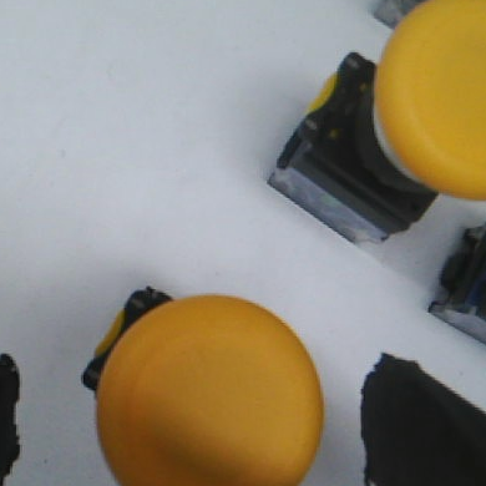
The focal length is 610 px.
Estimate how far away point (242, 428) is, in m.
0.10
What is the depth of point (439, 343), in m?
0.19
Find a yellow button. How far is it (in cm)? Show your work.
Location: (211, 400)
Endpoints: (97, 411), (322, 411)
Span in pixels = 322 - 97 = 225 px
Physical span: about 3.8 cm
Depth = focal length * physical span / span in pixels = 610 * 3.8 / 225 = 10.3 cm
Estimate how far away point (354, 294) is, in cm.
18.7
